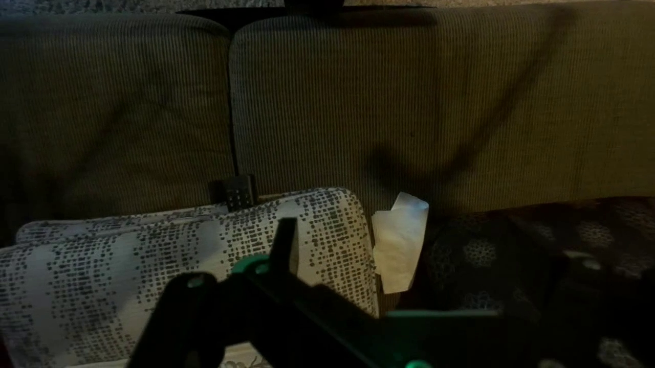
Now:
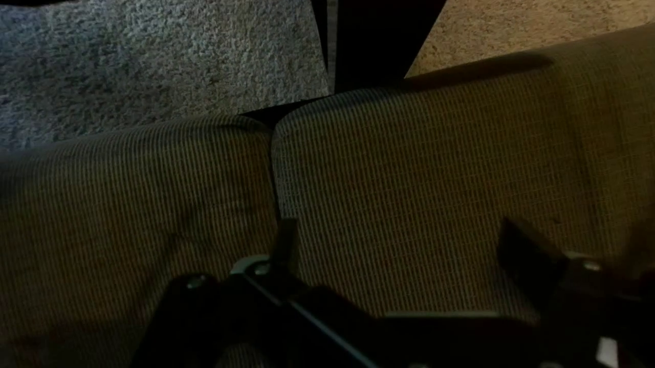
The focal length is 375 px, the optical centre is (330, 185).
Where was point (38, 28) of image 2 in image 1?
out of view
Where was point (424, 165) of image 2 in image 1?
[332, 83]
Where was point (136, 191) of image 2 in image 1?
[128, 66]
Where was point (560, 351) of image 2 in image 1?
on the gripper
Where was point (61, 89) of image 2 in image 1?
out of view
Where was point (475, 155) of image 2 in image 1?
[367, 81]
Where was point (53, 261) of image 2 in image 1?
[65, 106]
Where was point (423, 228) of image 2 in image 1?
[325, 125]
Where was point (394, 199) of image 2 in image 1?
[309, 103]
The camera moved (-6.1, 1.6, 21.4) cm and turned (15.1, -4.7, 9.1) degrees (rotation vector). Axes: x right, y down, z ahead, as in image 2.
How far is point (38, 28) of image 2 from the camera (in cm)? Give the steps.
In image 1: out of view, so can't triangulate
Depth by eye ~ 84.7 cm
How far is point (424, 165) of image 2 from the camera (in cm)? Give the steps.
In image 1: (332, 83)
Lens distortion: small
Corrected for the turn = (332, 83) rotated by (-15.1, 4.7, -9.1) degrees = (354, 182)
Parallax in x = 354 - 424 = -70 px
Pixels from centre = 354 - 330 = 24 px
Depth = (focal length * move right - pixels from centre * move ahead) / parallax = (375 * (-6.1) - 24 * 21.4) / (-70) = (-2287.5 - 513.6) / (-70) = -2801.1 / (-70) = 40.0 cm
